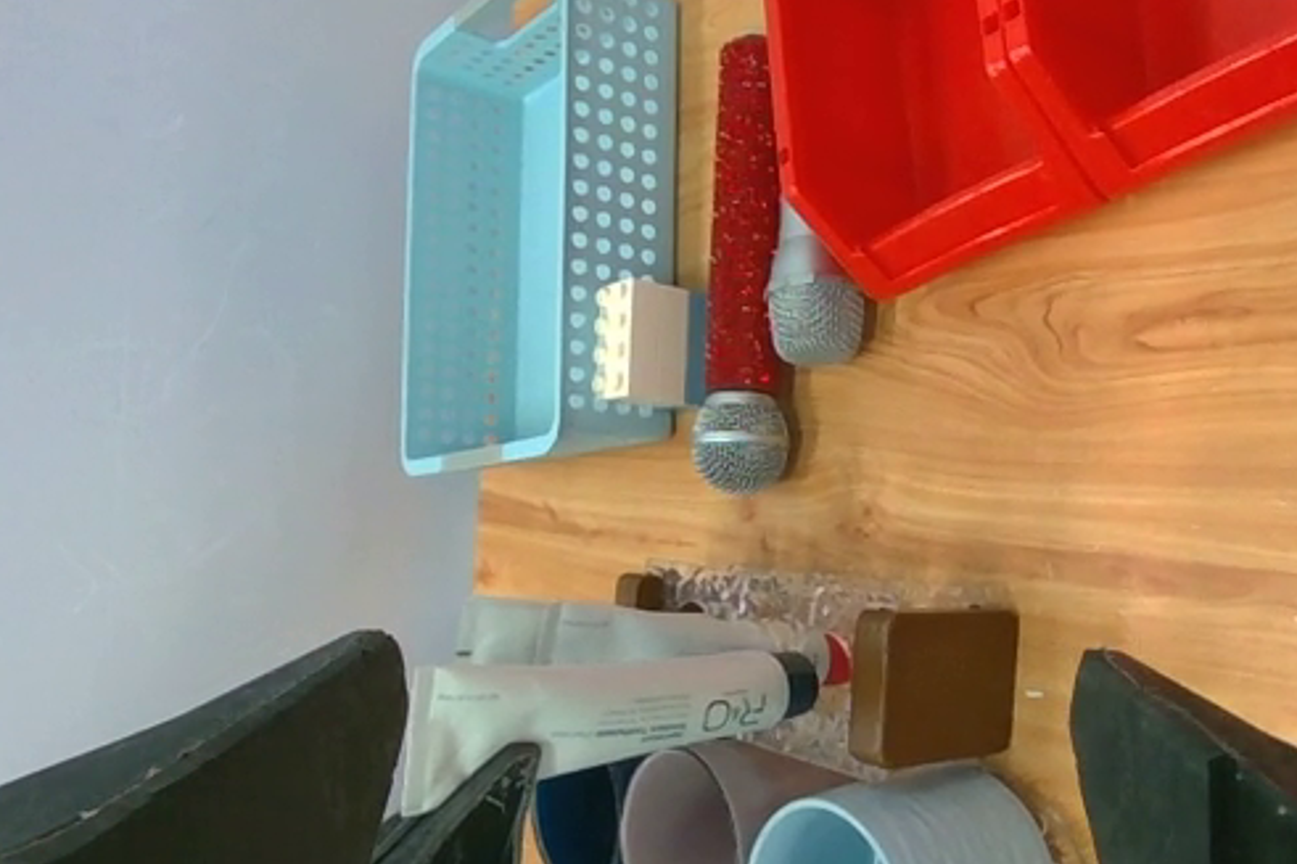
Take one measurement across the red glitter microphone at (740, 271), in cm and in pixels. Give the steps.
True size ≈ 23.3 cm
Edges: (740, 38), (740, 492)
Apparent size = 492 - 38 = 454 px
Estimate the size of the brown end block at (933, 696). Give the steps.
True size ≈ 6.0 cm
Edges: (933, 611), (933, 762)
Apparent size = 762 - 611 = 151 px
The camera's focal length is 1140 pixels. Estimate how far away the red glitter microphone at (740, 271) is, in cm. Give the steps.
Depth = focal length * true size / apparent size = 1140 * 23.3 / 454 = 58.5 cm
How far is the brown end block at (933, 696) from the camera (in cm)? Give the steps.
Depth = focal length * true size / apparent size = 1140 * 6.0 / 151 = 45.3 cm
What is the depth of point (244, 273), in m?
0.786
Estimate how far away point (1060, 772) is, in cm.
45.8
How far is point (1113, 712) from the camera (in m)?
0.128
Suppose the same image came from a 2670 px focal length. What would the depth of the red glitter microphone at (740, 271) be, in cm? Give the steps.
Depth = focal length * true size / apparent size = 2670 * 23.3 / 454 = 137.0 cm
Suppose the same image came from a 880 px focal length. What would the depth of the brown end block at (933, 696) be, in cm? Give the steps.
Depth = focal length * true size / apparent size = 880 * 6.0 / 151 = 35.0 cm
